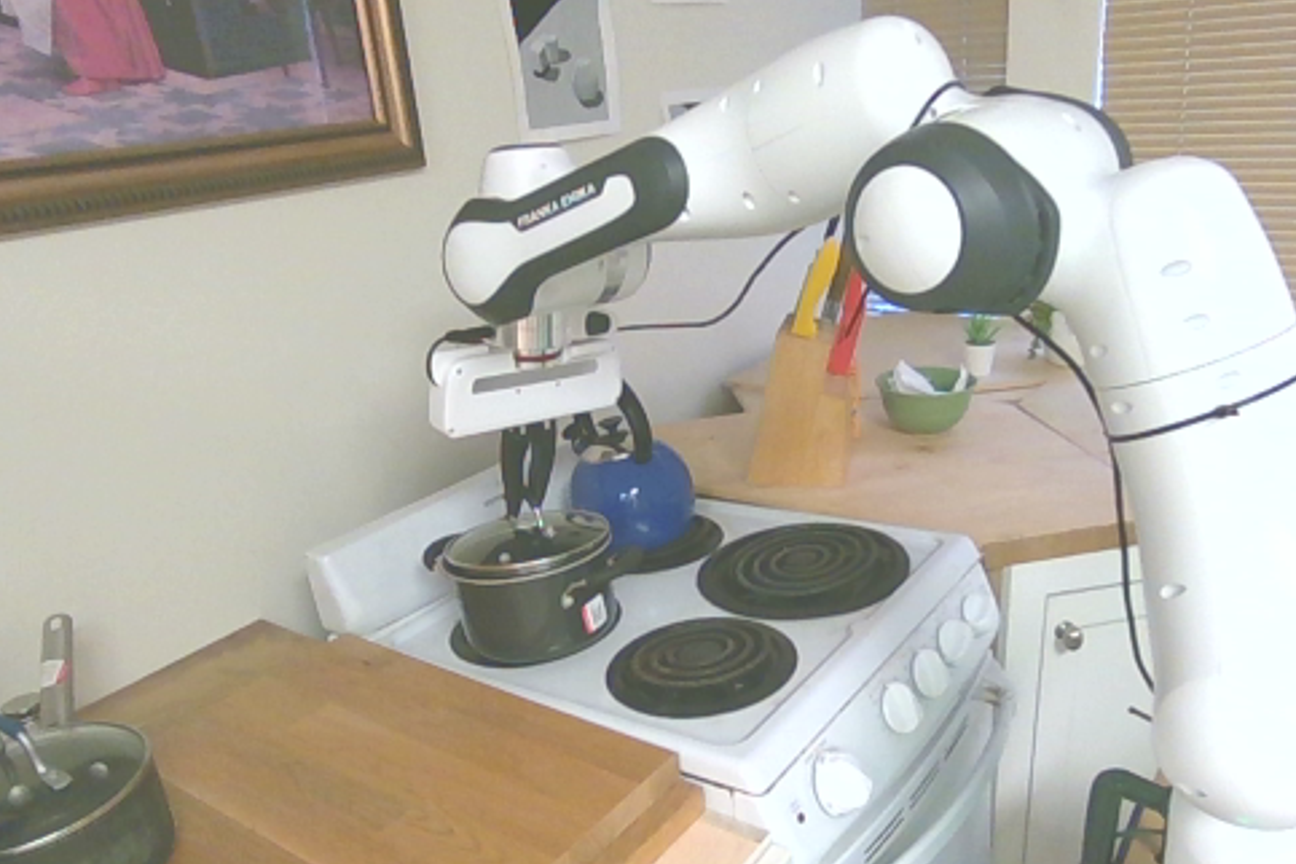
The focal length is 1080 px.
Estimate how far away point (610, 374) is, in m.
1.072
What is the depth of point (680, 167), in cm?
71.7
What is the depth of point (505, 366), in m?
0.995
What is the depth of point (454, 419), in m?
0.980
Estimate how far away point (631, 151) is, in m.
0.728
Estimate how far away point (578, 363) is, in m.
1.048
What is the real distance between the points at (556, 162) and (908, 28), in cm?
36.8
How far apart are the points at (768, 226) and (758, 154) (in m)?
0.058
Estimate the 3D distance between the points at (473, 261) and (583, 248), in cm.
10.6
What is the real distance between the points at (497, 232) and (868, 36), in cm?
31.2
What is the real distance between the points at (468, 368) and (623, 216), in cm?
28.5
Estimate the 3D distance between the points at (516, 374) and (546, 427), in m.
0.070
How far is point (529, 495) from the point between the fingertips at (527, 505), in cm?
2.0
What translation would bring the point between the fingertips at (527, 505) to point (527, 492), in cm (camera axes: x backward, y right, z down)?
2.0, 0.3, -1.3
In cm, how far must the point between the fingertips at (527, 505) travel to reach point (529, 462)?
5.2
